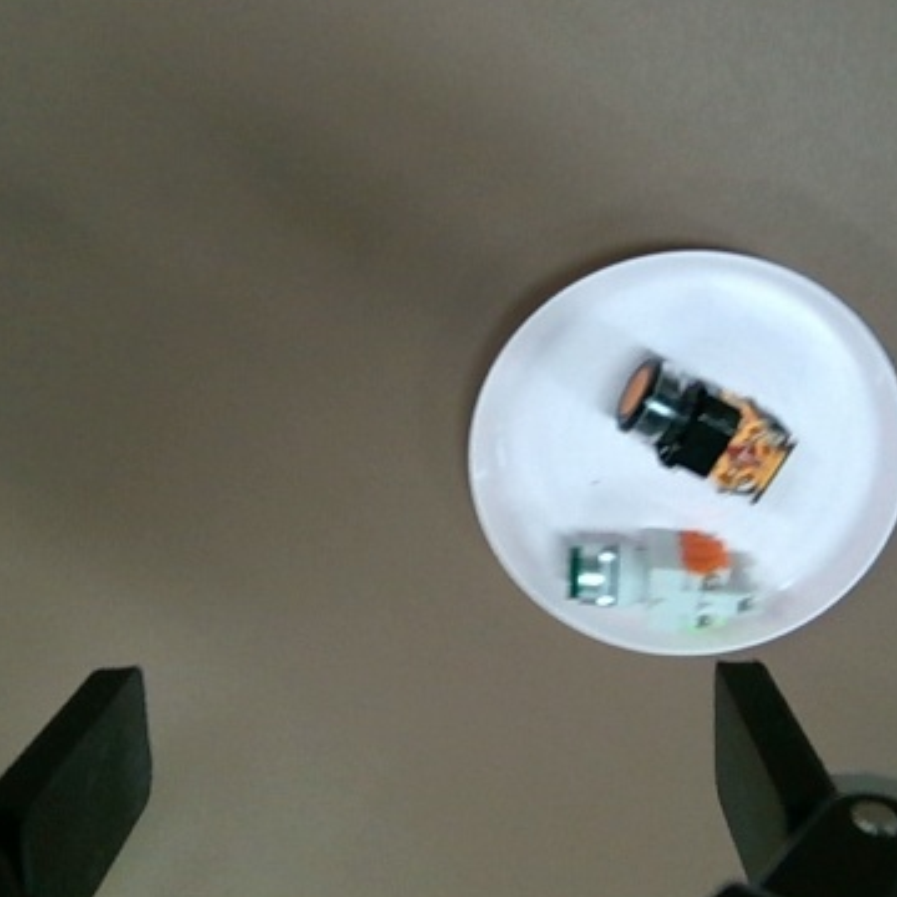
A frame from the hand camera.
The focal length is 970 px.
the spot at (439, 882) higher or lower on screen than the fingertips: lower
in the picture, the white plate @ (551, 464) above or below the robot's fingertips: above
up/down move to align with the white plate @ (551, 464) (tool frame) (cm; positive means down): 3.0
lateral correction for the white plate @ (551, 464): right
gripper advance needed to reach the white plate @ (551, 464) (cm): 26.0
